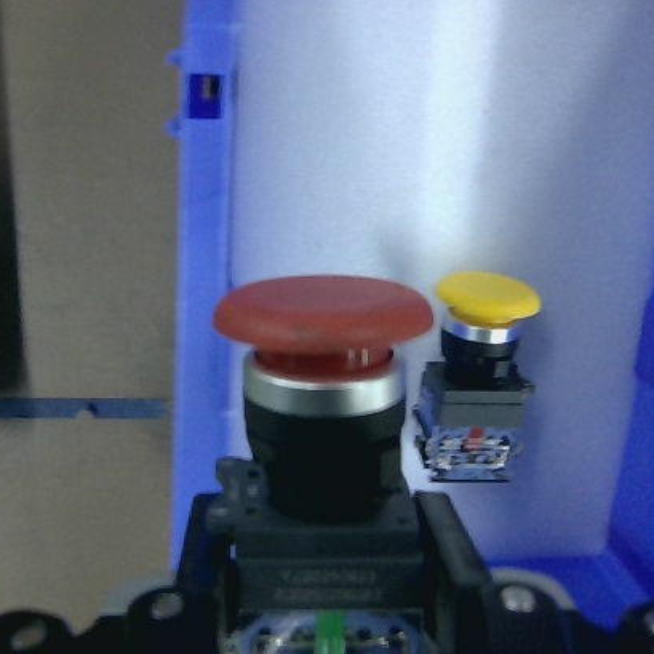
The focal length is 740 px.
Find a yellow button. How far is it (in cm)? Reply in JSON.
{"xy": [491, 301], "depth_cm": 27.3}
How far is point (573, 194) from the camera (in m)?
0.295
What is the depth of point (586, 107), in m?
0.287
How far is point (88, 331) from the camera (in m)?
0.333
